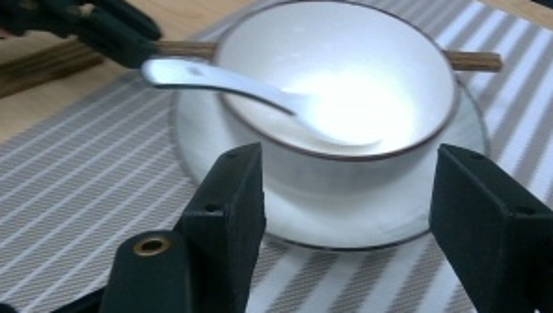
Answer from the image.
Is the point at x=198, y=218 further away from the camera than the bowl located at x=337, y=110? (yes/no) no
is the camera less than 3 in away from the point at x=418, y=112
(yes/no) no
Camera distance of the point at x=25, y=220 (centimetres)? 21.9 cm
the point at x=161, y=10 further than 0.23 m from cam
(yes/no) yes
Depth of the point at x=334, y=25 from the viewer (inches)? 9.0 in
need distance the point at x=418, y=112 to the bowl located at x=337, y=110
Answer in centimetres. 4.3 cm
